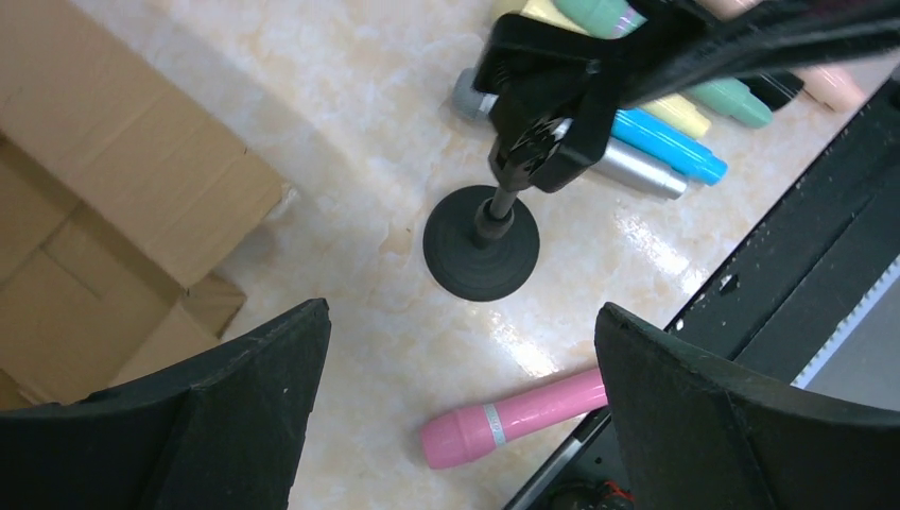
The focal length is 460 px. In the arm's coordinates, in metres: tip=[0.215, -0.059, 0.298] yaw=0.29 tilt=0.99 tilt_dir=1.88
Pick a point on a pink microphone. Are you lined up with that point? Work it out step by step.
Pink microphone: at (464, 435)
Going straight down, the gripper lands at: (464, 311)
Gap right in the picture ~ 0.001 m
Gap up in the picture ~ -0.102 m
Picture right, in the arm's axes = (cos(yaw), sin(yaw)) = (cos(0.29), sin(0.29)) = (0.958, 0.286)
Picture up, in the arm's axes = (-sin(yaw), cos(yaw)) = (-0.286, 0.958)
Move = gap right * picture right + gap up * picture up = 0.001 * (0.958, 0.286) + (-0.102) * (-0.286, 0.958) = (0.030, -0.097) m
Target = tip + move = (0.215, -0.059) + (0.030, -0.097) = (0.245, -0.156) m
Distance to move = sqrt(0.030**2 + (-0.097)**2) = 0.102 m
Lined up (within 0.02 m)? 0.102 >= 0.02, so no
